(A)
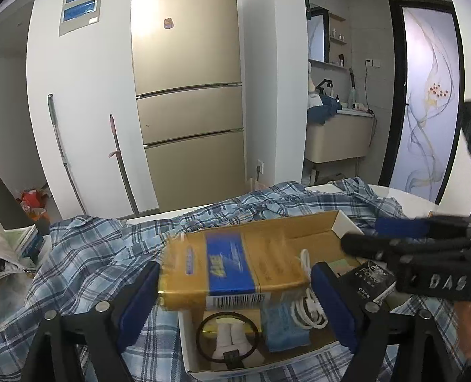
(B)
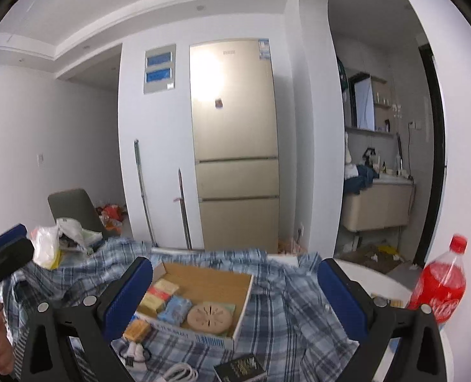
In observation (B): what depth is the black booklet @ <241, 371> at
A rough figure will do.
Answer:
The camera sees the black booklet @ <241, 371> at a depth of 19 cm.
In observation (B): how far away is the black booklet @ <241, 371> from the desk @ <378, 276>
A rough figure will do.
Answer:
The direct distance between the desk @ <378, 276> and the black booklet @ <241, 371> works out to 41 cm.
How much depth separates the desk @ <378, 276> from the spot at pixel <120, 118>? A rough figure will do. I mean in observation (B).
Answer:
The range offset of the spot at pixel <120, 118> beyond the desk @ <378, 276> is 126 cm.
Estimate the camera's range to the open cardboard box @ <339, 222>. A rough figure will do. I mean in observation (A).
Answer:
The open cardboard box @ <339, 222> is at a depth of 29 cm.
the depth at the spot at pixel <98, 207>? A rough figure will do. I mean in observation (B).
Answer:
The spot at pixel <98, 207> is at a depth of 274 cm.
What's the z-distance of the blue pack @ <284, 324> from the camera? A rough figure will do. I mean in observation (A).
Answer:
The photo places the blue pack @ <284, 324> at a depth of 16 cm.
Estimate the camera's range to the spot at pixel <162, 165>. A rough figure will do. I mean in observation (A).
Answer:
The spot at pixel <162, 165> has a depth from the camera of 100 cm.
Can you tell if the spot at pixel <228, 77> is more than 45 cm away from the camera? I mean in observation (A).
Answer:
Yes
